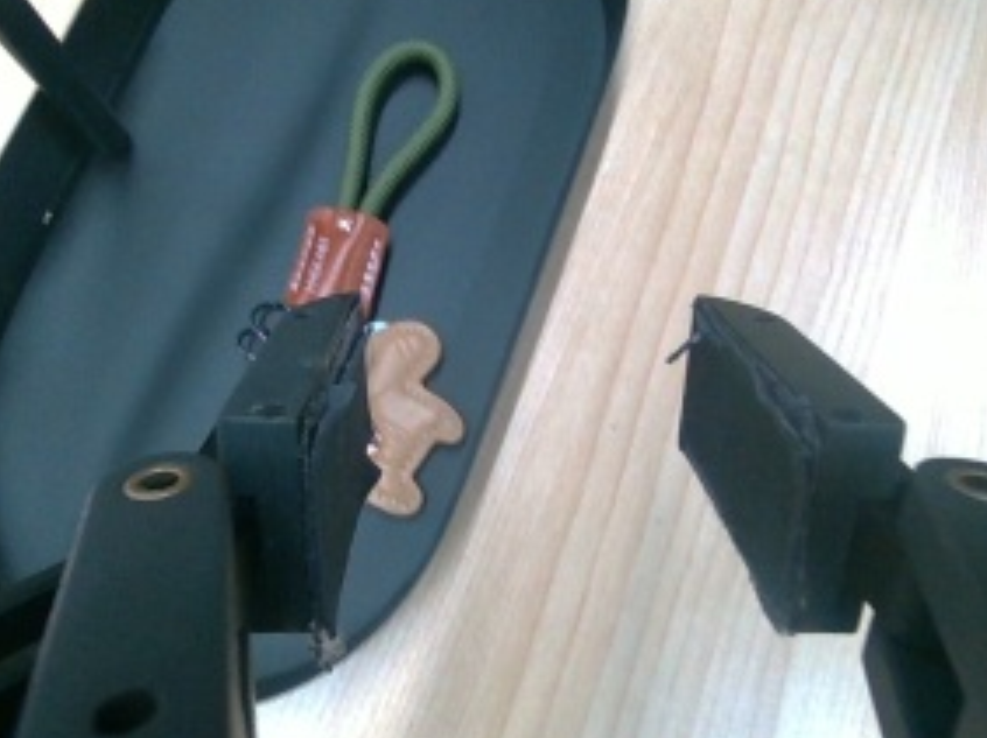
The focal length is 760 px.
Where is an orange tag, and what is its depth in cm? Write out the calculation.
Location: (341, 253)
Opposite edges: (299, 252), (381, 272)
Apparent size = sqrt((381 - 299)^2 + (272 - 252)^2) = 84 px
Real size ≈ 2.6 cm
Depth = focal length * real size / apparent size = 760 * 2.6 / 84 = 23.5 cm
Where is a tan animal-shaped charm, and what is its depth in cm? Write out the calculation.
Location: (414, 421)
Opposite edges: (414, 323), (414, 512)
Apparent size = 512 - 323 = 189 px
Real size ≈ 5.7 cm
Depth = focal length * real size / apparent size = 760 * 5.7 / 189 = 22.9 cm
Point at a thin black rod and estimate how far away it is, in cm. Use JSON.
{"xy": [19, 29], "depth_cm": 18.7}
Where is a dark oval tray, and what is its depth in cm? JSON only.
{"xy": [75, 362], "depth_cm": 23.1}
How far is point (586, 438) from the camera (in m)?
0.235
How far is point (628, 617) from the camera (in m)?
0.226
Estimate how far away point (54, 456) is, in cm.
22.5
